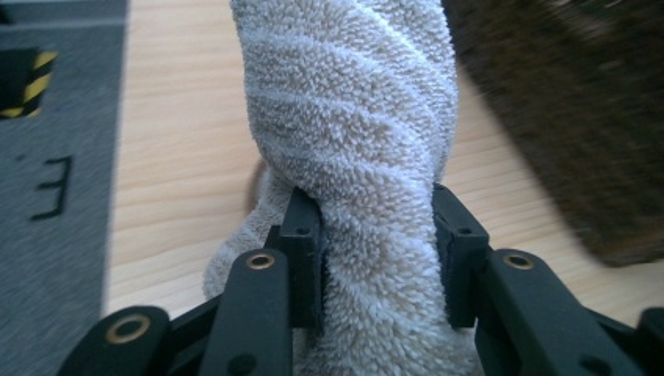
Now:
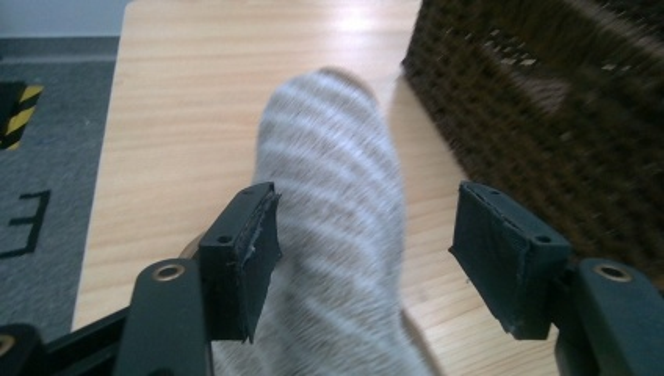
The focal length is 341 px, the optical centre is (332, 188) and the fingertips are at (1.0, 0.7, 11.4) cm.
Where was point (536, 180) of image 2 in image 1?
[576, 116]
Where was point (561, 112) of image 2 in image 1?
[609, 36]
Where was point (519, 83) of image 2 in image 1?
[562, 9]
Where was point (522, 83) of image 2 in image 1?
[566, 9]
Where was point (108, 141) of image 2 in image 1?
[126, 99]
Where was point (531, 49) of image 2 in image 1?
out of view
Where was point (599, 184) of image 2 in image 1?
[650, 112]
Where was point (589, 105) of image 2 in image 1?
[643, 26]
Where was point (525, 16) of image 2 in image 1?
out of view
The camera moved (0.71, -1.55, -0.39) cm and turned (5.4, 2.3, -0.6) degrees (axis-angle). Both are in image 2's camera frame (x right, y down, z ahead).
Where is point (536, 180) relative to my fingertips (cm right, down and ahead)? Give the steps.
Same point in image 1: (576, 116)
Lens distortion: small
Corrected for the turn = (576, 116) rotated by (-5.4, -2.3, 0.6) degrees = (553, 153)
Disparity in y = 153 - 180 = -27 px
Pixels from centre = 153 - 188 = -35 px
Depth = (focal length × move down - pixels from centre × move ahead) / disparity = (341 × (-1.55) - (-35) × (-0.39)) / (-27) = (-528.55 - 13.65) / (-27) = -542.2 / (-27) = 20.1 cm
Right of the camera = (x - centre x) × depth / focal length = (536 - 332) × 20.1 / 341 = 12.0 cm
Down from the camera = (y - centre y) × depth / focal length = (180 - 188) × 20.1 / 341 = -0.5 cm
Offset = (right, down, depth) - fingertips = (12.0, -0.5, 20.1) - (1.0, 0.7, 11.4) = (11.0, -1.2, 8.7) cm
Is that point where the fingertips would close? no
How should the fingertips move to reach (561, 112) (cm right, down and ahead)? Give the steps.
Same point in image 1: (609, 36)
Lens distortion: small
Corrected for the turn = (609, 36) rotated by (-5.4, -2.3, 0.6) degrees = (579, 80)
Disparity in y = 80 - 112 = -32 px
Pixels from centre = 80 - 188 = -108 px
Depth = (focal length × move down - pixels from centre × move ahead) / disparity = (341 × (-1.55) - (-108) × (-0.39)) / (-32) = (-528.55 - 42.12) / (-32) = -570.67 / (-32) = 17.8 cm
Right of the camera = (x - centre x) × depth / focal length = (561 - 332) × 17.8 / 341 = 12.0 cm
Down from the camera = (y - centre y) × depth / focal length = (112 - 188) × 17.8 / 341 = -4.0 cm
Offset = (right, down, depth) - fingertips = (12.0, -4.0, 17.8) - (1.0, 0.7, 11.4) = (11.0, -4.7, 6.4) cm
Is that point where the fingertips would close? no
